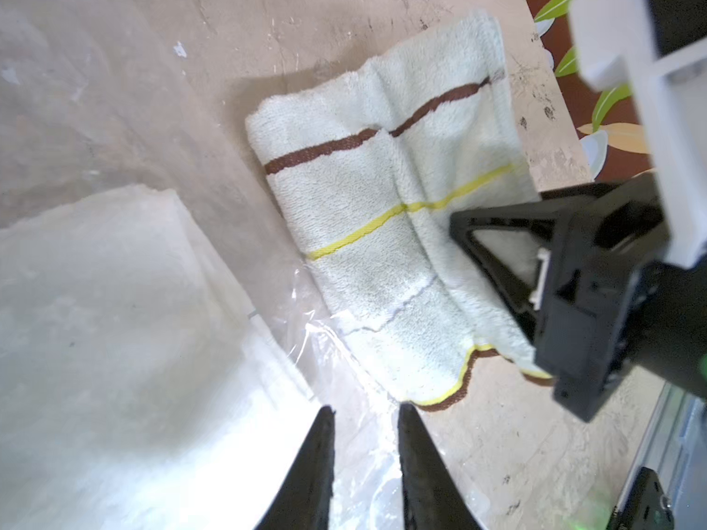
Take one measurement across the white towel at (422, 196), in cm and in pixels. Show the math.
True size: about 18.4 cm
Edge pixels: (365, 63), (488, 348)
Size in pixels = sqrt((488 - 365)^2 + (348 - 63)^2) = 310 px
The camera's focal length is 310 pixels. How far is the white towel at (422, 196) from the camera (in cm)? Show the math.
Distance from the camera = focal length * true size / size in pixels = 310 * 18.4 / 310 = 18.4 cm
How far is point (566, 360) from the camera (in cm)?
11.4
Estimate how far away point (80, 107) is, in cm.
14.8
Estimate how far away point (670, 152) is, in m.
0.094
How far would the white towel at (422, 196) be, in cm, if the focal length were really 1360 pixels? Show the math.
Distance from the camera = focal length * true size / size in pixels = 1360 * 18.4 / 310 = 80.7 cm
